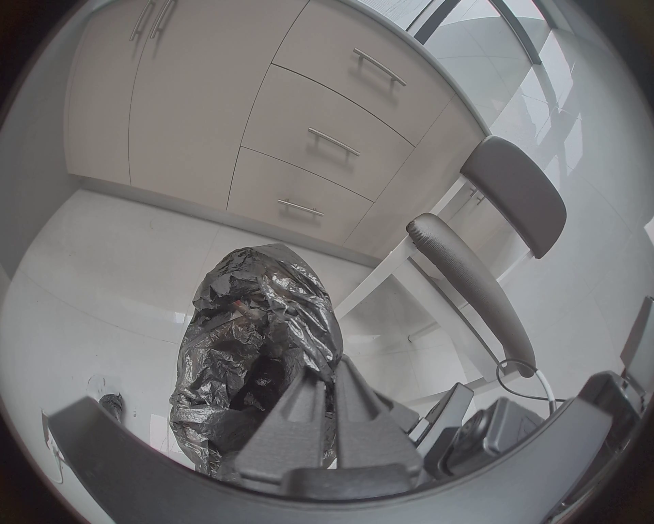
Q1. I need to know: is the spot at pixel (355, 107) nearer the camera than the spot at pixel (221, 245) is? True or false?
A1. true

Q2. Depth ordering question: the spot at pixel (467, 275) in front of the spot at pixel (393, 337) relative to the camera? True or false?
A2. true

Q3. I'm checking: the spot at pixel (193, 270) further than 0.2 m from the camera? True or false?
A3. true

